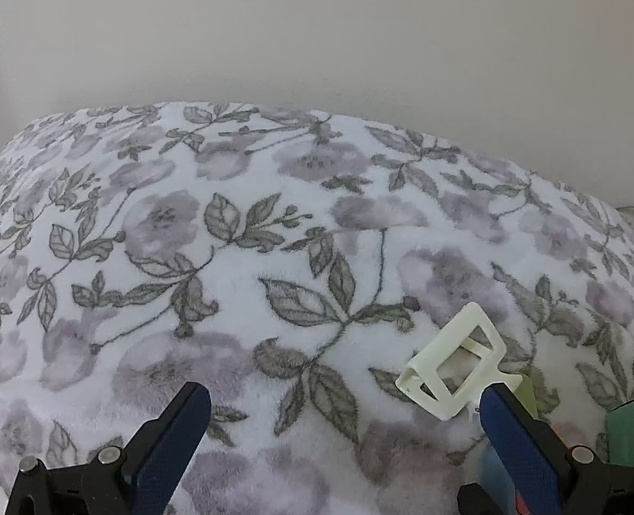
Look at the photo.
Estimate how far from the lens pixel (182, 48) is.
About 32.8 cm.

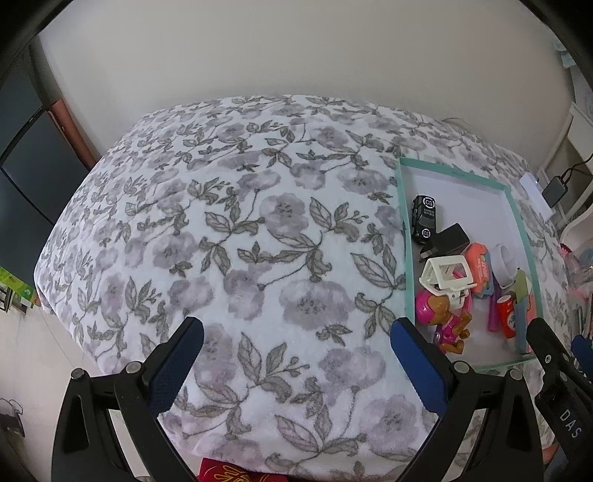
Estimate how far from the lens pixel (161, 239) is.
About 30.4 cm.

